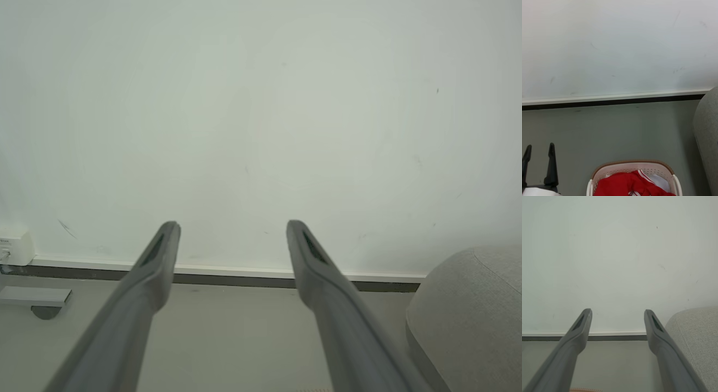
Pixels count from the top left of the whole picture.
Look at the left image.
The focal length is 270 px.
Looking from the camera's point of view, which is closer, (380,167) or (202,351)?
(202,351)

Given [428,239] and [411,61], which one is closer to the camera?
[411,61]

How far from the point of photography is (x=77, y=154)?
0.580 meters

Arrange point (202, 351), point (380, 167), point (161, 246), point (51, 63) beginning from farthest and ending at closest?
point (380, 167) > point (202, 351) > point (51, 63) > point (161, 246)

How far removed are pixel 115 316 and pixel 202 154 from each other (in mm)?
587

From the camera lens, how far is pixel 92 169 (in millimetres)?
600

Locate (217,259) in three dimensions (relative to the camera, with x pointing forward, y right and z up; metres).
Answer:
(0.762, -0.125, -0.183)

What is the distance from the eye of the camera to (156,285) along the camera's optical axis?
80 mm

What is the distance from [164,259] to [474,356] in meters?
0.621

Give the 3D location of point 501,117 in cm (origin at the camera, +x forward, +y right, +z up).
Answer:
(69.6, 57.8, 18.8)

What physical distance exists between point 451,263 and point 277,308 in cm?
42.9

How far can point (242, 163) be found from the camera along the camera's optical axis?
2.138ft

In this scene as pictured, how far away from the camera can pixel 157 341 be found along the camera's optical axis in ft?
1.966

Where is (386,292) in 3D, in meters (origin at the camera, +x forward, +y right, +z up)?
(0.890, 0.403, -0.311)

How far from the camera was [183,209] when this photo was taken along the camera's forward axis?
678 mm

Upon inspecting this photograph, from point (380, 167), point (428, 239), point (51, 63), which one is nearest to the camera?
point (51, 63)

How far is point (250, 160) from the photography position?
651 millimetres

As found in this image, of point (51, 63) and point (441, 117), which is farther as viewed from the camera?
point (441, 117)

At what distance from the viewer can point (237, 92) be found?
0.584 meters

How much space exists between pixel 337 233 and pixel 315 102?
36.5 centimetres

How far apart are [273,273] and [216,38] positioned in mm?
621

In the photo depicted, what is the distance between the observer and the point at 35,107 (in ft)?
1.729

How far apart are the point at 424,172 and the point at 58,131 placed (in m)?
0.901
